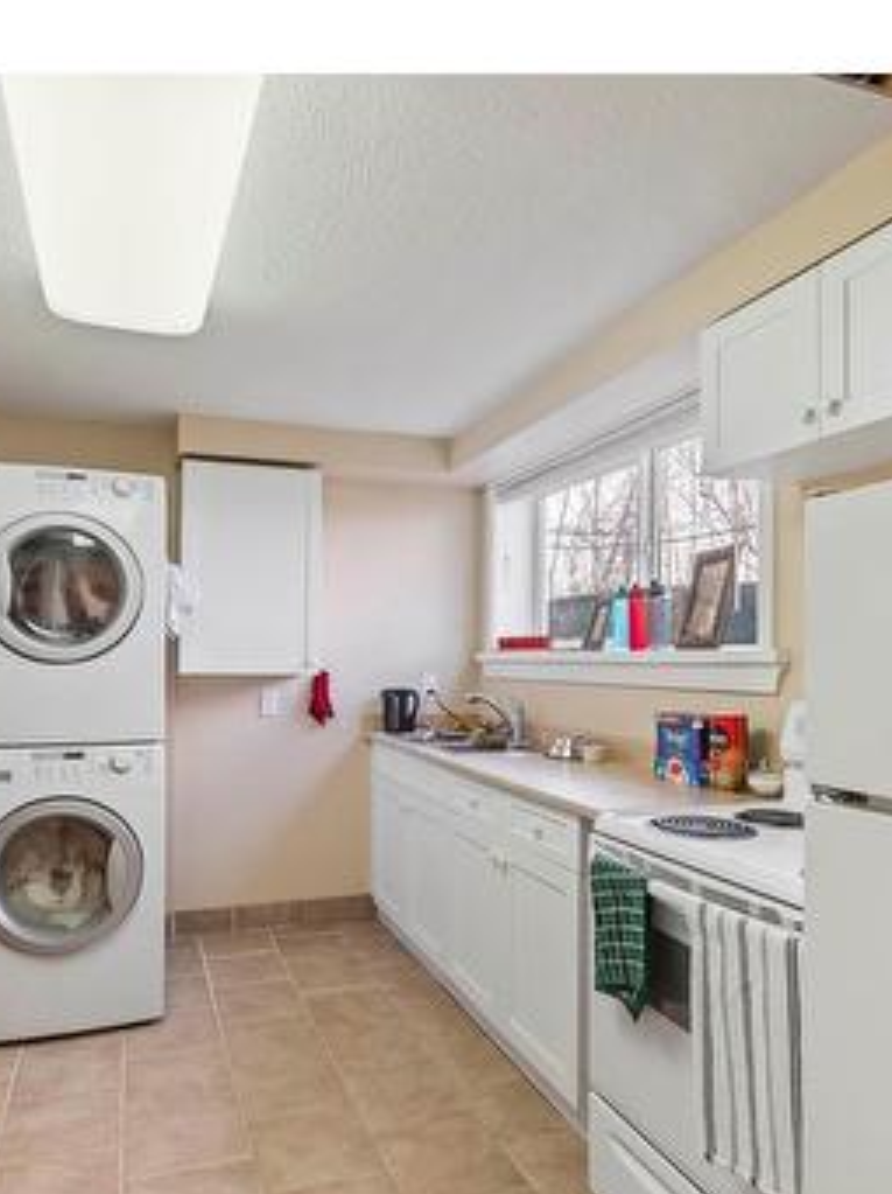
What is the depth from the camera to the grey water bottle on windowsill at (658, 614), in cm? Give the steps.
Edge pixels: (658, 579), (661, 648)
Real size parallel to the image plane ≈ 25.6 cm
Apparent size = √((661 − 658)² + (648 − 579)²) = 69 px
Focal length ≈ 750 px
Depth = focal length × real size / apparent size = 750 × 25.6 / 69 = 278.3 cm
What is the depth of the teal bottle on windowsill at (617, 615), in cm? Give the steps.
Edge pixels: (620, 587), (617, 651)
Real size parallel to the image plane ≈ 25.0 cm
Apparent size = √((620 − 617)² + (651 − 587)²) = 64 px
Depth = focal length × real size / apparent size = 750 × 25.0 / 64 = 293.0 cm
